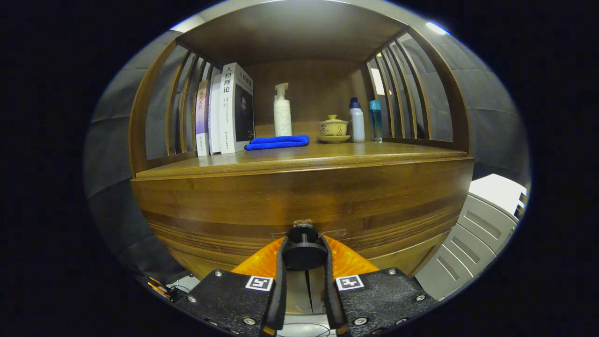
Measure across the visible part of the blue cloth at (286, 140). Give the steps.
Actual span: about 13.6 cm
Endpoints: (249, 144), (309, 139)
Apparent span = sqrt((309 - 249)^2 + (144 - 139)^2) = 60 px
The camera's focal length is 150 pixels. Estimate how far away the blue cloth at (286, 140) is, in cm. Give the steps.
Distance = focal length * actual span / apparent span = 150 * 13.6 / 60 = 34.0 cm
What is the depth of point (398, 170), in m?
0.129
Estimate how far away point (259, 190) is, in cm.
13.2
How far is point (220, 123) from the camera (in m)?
0.290
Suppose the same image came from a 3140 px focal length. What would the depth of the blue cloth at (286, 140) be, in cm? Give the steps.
Distance = focal length * actual span / apparent span = 3140 * 13.6 / 60 = 711.7 cm
